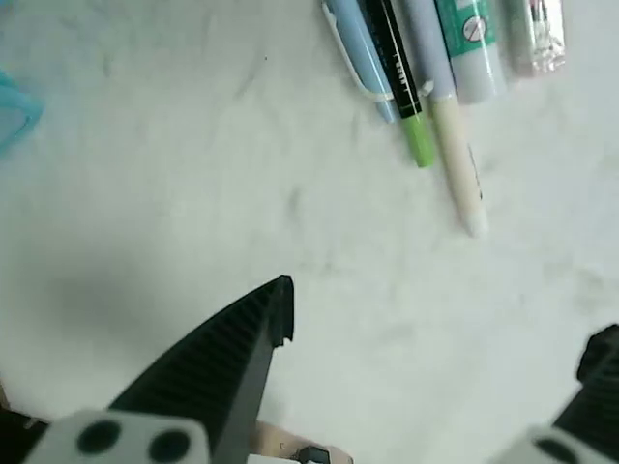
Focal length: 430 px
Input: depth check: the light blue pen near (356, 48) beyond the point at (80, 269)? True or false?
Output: False.
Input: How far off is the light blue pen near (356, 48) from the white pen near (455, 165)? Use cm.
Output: 7.5
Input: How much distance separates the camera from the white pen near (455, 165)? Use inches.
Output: 8.7
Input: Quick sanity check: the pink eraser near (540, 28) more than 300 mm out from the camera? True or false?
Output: False.
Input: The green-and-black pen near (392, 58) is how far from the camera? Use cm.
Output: 20.7
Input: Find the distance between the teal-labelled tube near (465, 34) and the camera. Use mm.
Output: 197
